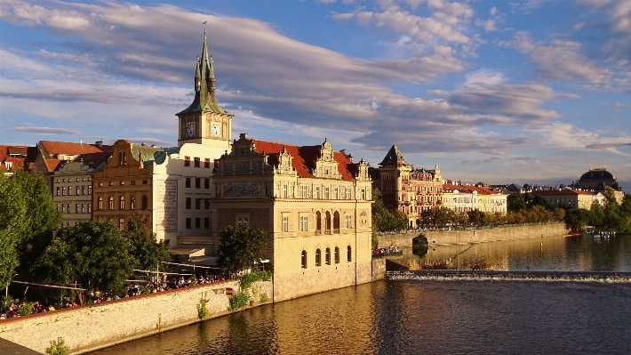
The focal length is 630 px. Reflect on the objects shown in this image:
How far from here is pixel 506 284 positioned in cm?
6862

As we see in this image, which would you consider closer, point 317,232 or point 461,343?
point 461,343

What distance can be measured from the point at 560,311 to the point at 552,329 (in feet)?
21.9

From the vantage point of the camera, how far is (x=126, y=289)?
46.4 m

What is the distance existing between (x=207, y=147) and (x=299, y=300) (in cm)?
2343

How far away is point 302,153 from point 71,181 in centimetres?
3137

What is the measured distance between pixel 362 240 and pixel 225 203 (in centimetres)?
1808

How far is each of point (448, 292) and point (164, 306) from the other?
30.6 m

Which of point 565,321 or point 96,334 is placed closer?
point 96,334

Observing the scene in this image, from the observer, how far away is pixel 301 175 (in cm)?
6338

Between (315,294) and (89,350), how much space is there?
27097 millimetres

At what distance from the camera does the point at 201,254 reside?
62.5 m

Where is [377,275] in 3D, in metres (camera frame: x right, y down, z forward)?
(7.29, 11.54, 74.06)

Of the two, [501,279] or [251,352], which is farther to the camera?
[501,279]

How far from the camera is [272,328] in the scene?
48.6 metres

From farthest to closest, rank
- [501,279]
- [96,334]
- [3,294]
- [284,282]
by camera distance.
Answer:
[501,279] > [284,282] > [3,294] > [96,334]

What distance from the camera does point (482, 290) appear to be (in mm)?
64938

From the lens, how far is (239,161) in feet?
205

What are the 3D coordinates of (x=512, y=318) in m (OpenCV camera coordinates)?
(16.40, 11.70, 52.28)

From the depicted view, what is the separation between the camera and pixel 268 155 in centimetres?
6203

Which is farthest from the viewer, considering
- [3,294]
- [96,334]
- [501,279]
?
[501,279]

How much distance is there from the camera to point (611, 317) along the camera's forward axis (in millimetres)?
52188

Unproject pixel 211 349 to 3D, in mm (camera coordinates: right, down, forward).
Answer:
(-7073, 11618, 42500)
